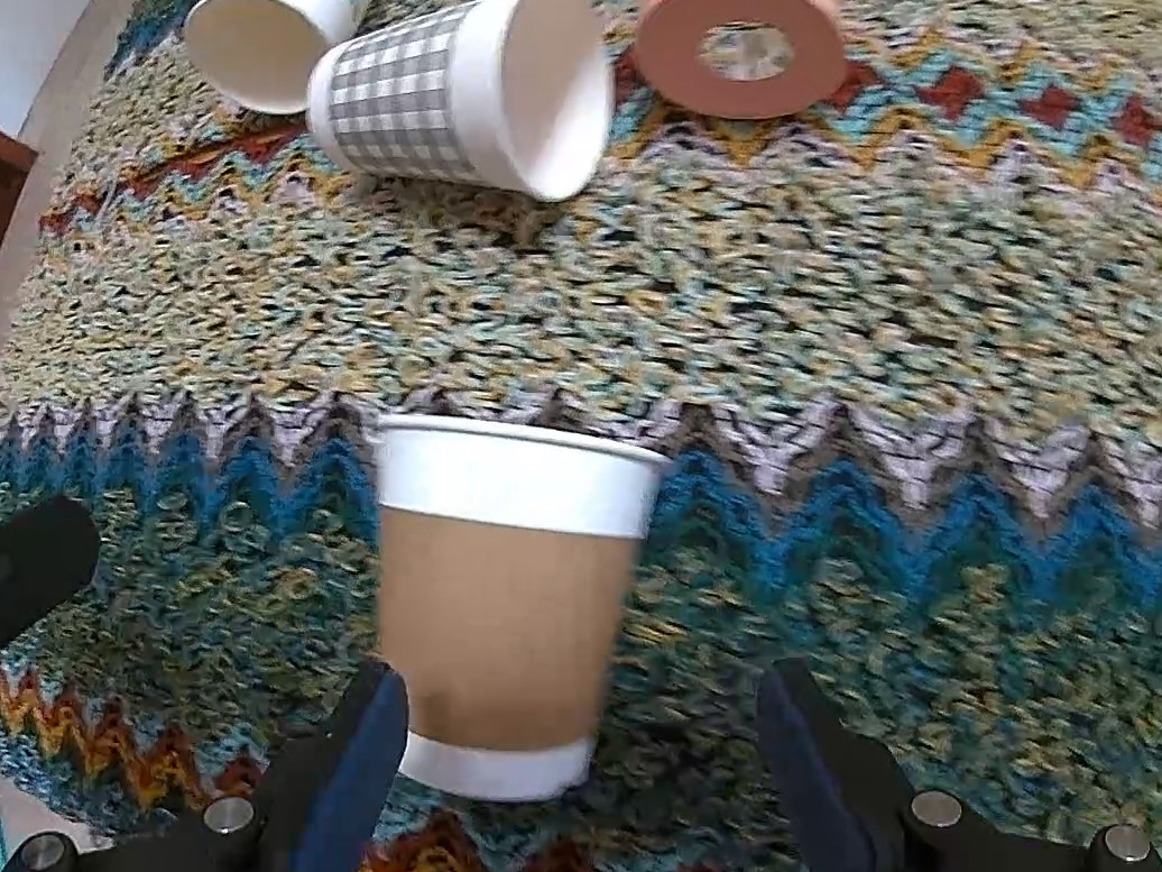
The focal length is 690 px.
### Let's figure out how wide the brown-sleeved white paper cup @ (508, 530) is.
~0.057 meters

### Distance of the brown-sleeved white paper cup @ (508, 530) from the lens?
~0.142 meters

